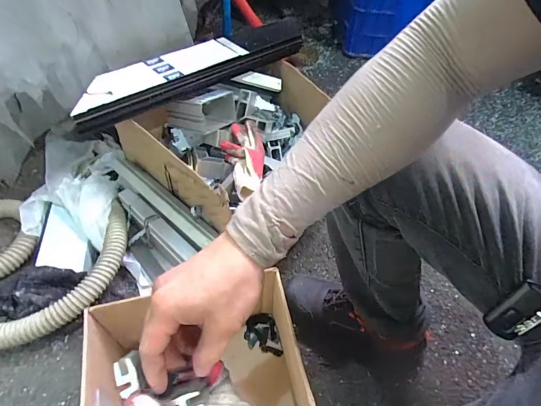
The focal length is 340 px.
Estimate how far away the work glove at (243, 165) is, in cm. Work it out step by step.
Edges: (234, 123), (257, 189)
Real size ≈ 16.5 cm
Size in pixels = √((257 − 234)² + (189 − 123)²) = 70 px
Depth = focal length × real size / size in pixels = 340 × 16.5 / 70 = 80.1 cm
